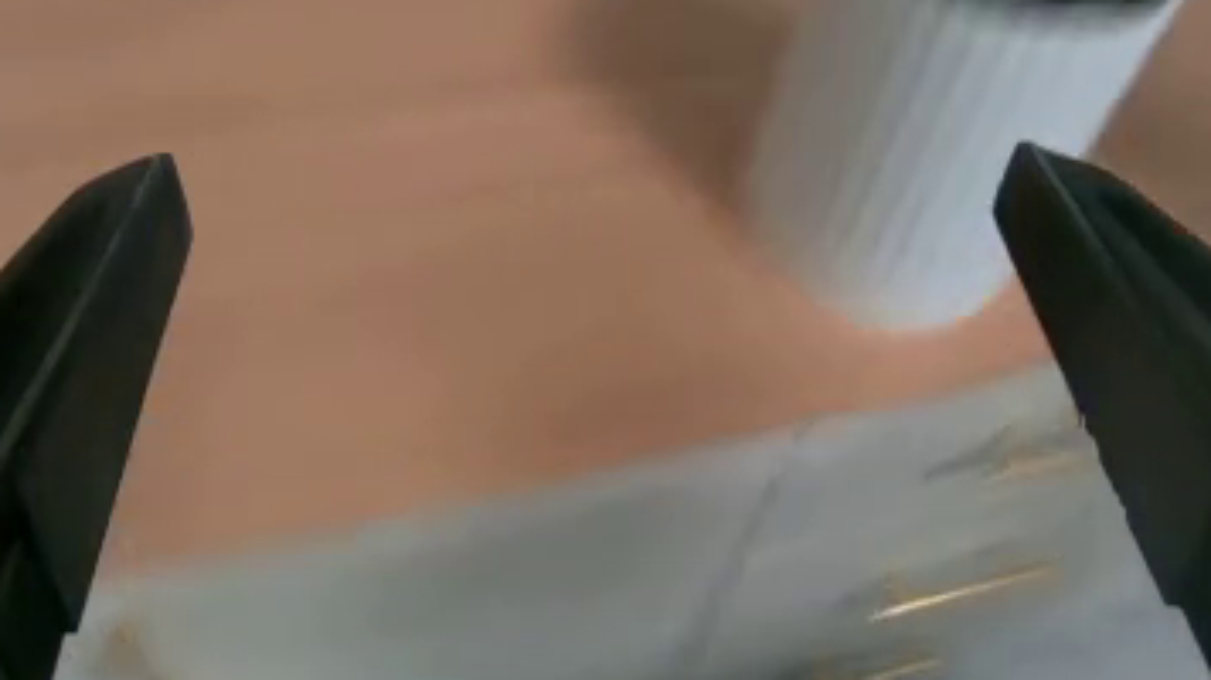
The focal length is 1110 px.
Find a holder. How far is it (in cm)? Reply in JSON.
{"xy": [950, 120], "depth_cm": 44.0}
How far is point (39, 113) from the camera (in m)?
0.615
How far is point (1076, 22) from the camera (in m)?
0.393
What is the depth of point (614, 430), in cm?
50.0
